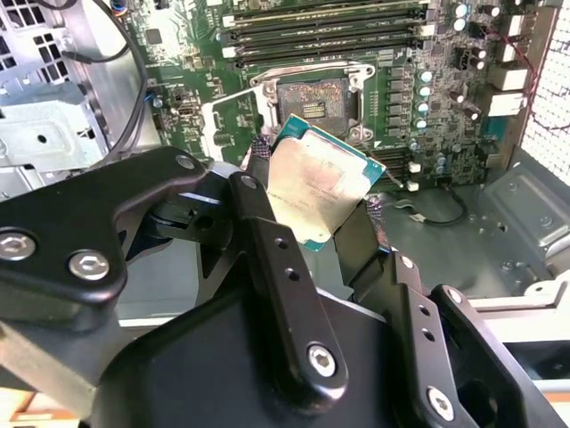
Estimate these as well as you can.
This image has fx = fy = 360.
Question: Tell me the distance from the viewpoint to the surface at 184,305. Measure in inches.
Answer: Approximately 9.9 inches.

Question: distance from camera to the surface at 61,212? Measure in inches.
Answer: Approximately 2.7 inches.

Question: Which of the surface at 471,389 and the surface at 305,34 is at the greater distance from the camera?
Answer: The surface at 305,34.

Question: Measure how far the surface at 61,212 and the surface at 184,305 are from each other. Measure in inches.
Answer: Approximately 7.7 inches.

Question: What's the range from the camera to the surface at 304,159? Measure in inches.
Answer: Approximately 5.4 inches.

